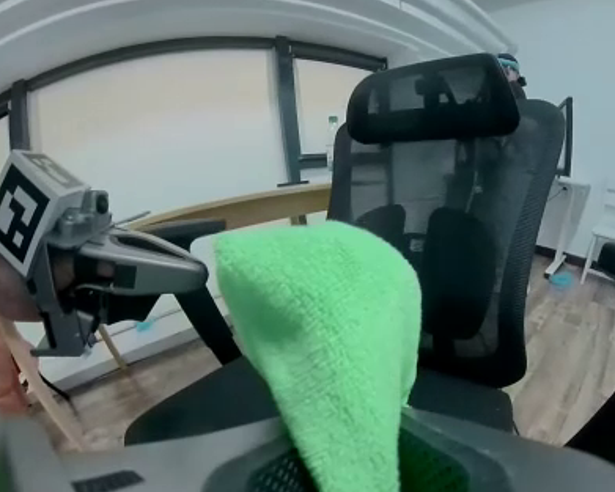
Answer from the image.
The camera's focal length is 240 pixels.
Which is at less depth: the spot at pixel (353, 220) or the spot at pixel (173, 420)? The spot at pixel (173, 420)
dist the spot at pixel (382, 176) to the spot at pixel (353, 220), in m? 0.117 m
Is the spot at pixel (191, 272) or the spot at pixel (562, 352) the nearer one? The spot at pixel (191, 272)
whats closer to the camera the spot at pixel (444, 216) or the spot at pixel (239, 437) The spot at pixel (239, 437)
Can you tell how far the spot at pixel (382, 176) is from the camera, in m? 0.499 m
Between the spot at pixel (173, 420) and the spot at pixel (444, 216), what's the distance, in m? 0.559 m
